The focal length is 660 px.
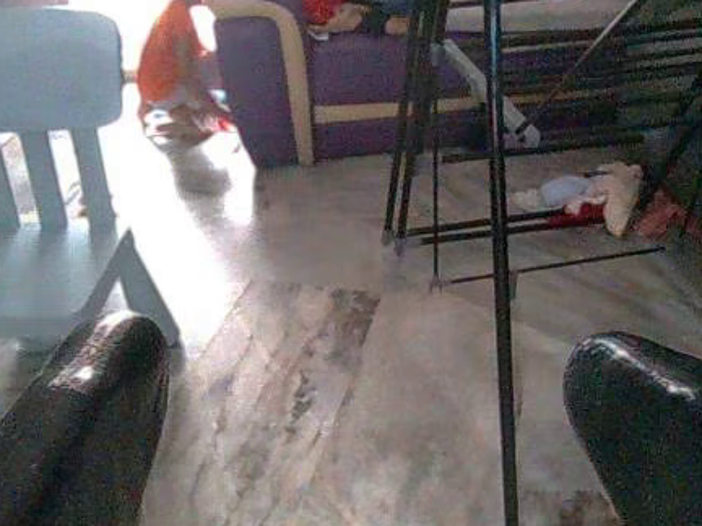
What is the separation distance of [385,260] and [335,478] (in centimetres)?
57.3

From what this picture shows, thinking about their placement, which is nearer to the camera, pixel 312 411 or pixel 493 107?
pixel 493 107

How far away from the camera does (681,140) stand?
1.305 meters

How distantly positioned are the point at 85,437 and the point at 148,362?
21 millimetres

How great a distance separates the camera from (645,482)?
0.082 m

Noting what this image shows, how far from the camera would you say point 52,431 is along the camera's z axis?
0.218 ft

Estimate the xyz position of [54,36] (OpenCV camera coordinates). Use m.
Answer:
(-0.446, -0.340, 1.000)

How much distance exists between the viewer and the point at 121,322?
0.091 meters

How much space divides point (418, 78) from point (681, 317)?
67.3 centimetres

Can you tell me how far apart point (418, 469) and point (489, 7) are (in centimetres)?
64.9

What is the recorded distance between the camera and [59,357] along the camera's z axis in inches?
3.18

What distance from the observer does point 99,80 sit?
1026 mm

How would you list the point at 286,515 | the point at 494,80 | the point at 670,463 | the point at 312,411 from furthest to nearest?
the point at 312,411 > the point at 286,515 > the point at 494,80 > the point at 670,463

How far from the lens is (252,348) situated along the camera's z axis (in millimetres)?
1219

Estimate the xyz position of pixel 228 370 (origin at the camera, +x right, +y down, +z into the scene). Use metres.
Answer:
(-0.221, 0.194, 1.171)

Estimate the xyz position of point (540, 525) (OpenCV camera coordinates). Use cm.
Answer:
(26.8, 37.2, 92.0)

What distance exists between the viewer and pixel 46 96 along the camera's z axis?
1030 millimetres

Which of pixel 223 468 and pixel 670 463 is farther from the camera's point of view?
pixel 223 468

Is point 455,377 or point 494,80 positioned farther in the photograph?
point 455,377

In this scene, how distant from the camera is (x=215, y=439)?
1.046 metres

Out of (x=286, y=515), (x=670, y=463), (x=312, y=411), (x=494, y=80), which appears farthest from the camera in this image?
(x=312, y=411)

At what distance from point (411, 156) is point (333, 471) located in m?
0.569

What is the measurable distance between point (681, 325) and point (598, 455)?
127.8cm
